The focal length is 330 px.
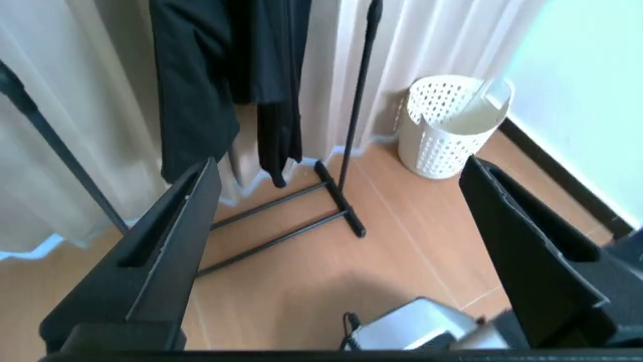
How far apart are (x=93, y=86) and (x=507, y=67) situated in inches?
67.80

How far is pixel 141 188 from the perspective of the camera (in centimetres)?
114.5

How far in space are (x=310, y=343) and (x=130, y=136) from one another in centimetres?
87.0

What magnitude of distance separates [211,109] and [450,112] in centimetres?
136.6

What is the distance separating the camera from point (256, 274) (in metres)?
1.227

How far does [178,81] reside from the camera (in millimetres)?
461

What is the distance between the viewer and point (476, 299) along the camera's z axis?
1.203 metres

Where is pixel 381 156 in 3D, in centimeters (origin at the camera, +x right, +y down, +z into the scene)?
(30.8, -12.5, 159.8)

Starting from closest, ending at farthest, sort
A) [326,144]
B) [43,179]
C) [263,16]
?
1. [263,16]
2. [43,179]
3. [326,144]

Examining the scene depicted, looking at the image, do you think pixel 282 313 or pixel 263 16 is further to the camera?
pixel 282 313

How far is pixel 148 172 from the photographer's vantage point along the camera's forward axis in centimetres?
110.7

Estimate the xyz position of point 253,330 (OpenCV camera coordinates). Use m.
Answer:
(-0.220, 0.505, 1.104)

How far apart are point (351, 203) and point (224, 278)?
59.8 cm

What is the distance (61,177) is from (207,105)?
75.2 centimetres

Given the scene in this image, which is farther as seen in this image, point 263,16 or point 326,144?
point 326,144

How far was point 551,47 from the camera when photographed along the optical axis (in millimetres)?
1387

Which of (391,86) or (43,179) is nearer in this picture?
(43,179)

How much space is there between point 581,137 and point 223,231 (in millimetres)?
1578

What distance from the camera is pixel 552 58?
4.581 feet

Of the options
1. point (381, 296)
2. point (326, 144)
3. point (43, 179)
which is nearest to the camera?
point (43, 179)

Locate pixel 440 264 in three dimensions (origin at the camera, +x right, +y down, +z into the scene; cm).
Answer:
(47.8, 32.5, 127.0)

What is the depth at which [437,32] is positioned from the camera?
4.036ft

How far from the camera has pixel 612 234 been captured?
1.390 meters
